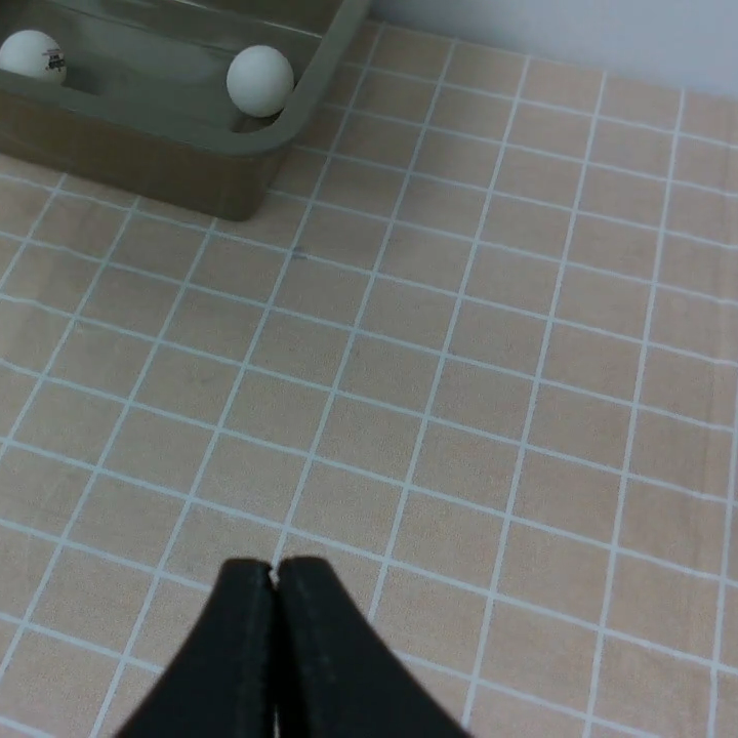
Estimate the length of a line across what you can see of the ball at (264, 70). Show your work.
Physical size: about 3.9 cm
Edge pixels: (244, 111), (275, 49)
Apparent size = sqrt((275 - 244)^2 + (111 - 49)^2) = 69 px
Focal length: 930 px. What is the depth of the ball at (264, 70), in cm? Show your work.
Distance from the camera = focal length * physical size / apparent size = 930 * 3.9 / 69 = 52.6 cm
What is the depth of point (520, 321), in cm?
48.8
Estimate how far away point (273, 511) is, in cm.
43.4
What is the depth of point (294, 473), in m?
0.444
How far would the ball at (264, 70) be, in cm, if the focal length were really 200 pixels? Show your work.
Distance from the camera = focal length * physical size / apparent size = 200 * 3.9 / 69 = 11.3 cm
